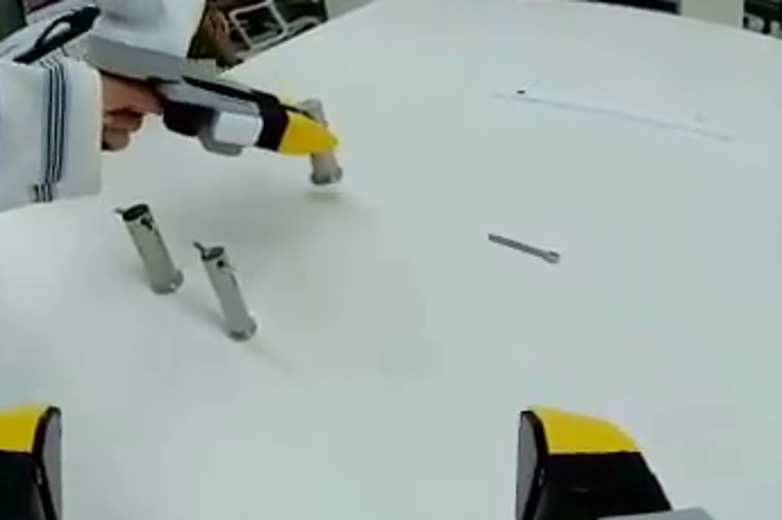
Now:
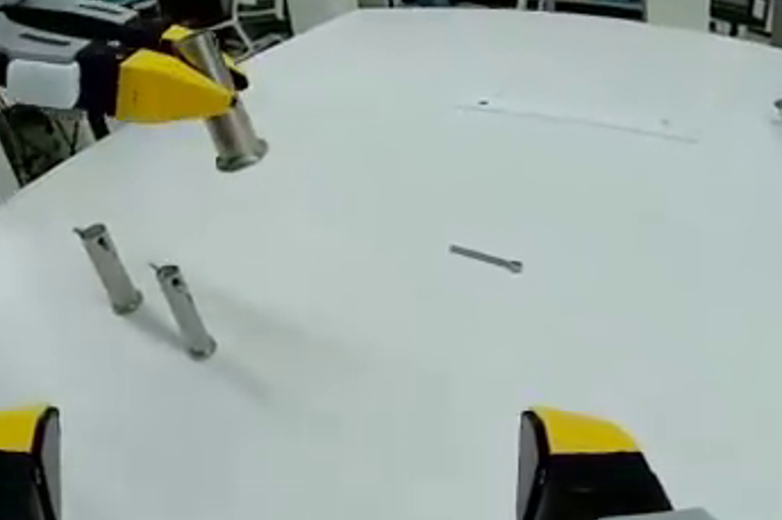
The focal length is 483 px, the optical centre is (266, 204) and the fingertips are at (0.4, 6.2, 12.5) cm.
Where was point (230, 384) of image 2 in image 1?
[266, 366]
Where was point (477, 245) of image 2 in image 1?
[515, 235]
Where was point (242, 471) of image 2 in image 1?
[276, 452]
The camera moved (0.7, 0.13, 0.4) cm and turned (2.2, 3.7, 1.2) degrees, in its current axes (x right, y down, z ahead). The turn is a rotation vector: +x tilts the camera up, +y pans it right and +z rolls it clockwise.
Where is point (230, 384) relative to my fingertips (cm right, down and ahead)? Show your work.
Match in image 1: (266, 366)
Lens distortion: too large to triangulate
Depth ~ 25.6 cm
Right of the camera ~ -2.0 cm
Down from the camera ~ 10.1 cm
Offset = (right, down, depth) - fingertips = (-2.0, 10.1, 25.6) - (0.4, 6.2, 12.5) = (-2.4, 3.9, 13.1) cm
Would closing now pinch that exact spot? no
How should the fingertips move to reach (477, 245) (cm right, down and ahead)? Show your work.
Match in image 1: (515, 235)
Lens distortion: too large to triangulate
Depth ~ 30.9 cm
Right of the camera ~ 14.5 cm
Down from the camera ~ 2.9 cm
Offset = (right, down, depth) - fingertips = (14.5, 2.9, 30.9) - (0.4, 6.2, 12.5) = (14.1, -3.3, 18.4) cm
Would closing now pinch that exact spot? no
